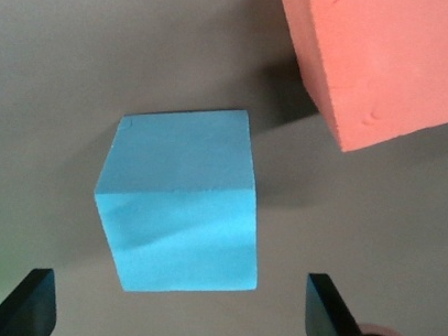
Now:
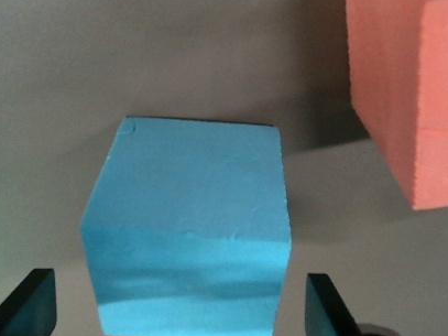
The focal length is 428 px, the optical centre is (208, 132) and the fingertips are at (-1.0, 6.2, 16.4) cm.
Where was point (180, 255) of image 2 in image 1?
[173, 208]
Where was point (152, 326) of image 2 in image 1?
[160, 277]
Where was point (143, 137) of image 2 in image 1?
[139, 128]
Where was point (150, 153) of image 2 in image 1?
[144, 139]
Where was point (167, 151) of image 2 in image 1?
[158, 136]
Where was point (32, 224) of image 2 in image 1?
[55, 217]
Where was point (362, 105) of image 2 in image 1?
[307, 82]
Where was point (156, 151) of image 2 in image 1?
[150, 137]
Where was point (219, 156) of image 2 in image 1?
[199, 136]
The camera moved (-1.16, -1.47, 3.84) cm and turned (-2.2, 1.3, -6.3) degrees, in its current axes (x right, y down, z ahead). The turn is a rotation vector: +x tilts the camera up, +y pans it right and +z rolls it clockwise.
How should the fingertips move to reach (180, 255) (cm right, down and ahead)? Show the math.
In image 1: (173, 208)
Lens distortion: small
Without the rotation = (173, 208) rotated by (2.2, -1.3, 6.3) degrees = (156, 187)
Shift in y = 187 − 255 = -68 px
Pixels from centre = 187 − 132 = 55 px
Depth = (focal length × move down − pixels from centre × move ahead) / shift = (428 × (-1.47) − 55 × 3.84) / (-68) = (-629.16 − 211.2) / (-68) = -840.36 / (-68) = 12.4 cm
Right of the camera = (x − centre x) × depth / focal length = (180 − 208) × 12.4 / 428 = -0.8 cm
Down from the camera = (y − centre y) × depth / focal length = (255 − 132) × 12.4 / 428 = 3.6 cm
Offset = (right, down, depth) − fingertips = (-0.8, 3.6, 12.4) − (-1.0, 6.2, 16.4) = (0.2, -2.6, -4.0) cm
Between the fingers? no
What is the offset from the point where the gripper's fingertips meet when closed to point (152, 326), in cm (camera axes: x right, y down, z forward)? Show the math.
In image 1: (160, 277)
Lens distortion: small
Without the rotation = (160, 277) rotated by (2.2, -1.3, 6.3) degrees = (136, 253)
Shift in y = 253 − 326 = -73 px
Pixels from centre = 253 − 132 = 121 px
Depth = (focal length × move down − pixels from centre × move ahead) / shift = (428 × (-1.47) − 121 × 3.84) / (-73) = (-629.16 − 464.64) / (-73) = -1093.8 / (-73) = 15.0 cm
Right of the camera = (x − centre x) × depth / focal length = (152 − 208) × 15.0 / 428 = -2.0 cm
Down from the camera = (y − centre y) × depth / focal length = (326 − 132) × 15.0 / 428 = 6.8 cm
Offset = (right, down, depth) − fingertips = (-2.0, 6.8, 15.0) − (-1.0, 6.2, 16.4) = (-1.0, 0.6, -1.4) cm
Between the fingers? yes
